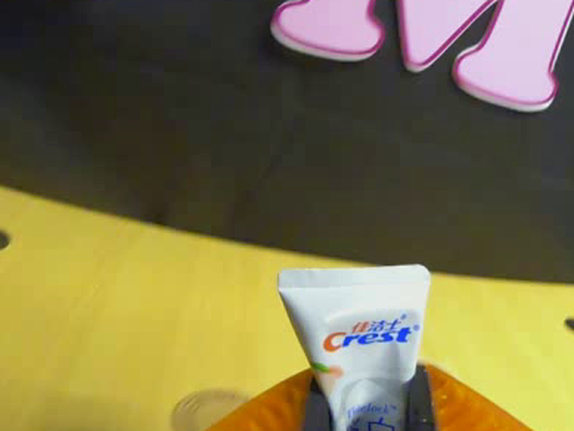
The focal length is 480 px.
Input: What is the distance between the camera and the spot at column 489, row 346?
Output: around 57 cm
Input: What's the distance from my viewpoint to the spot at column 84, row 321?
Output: around 46 cm
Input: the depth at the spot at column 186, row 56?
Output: around 49 cm
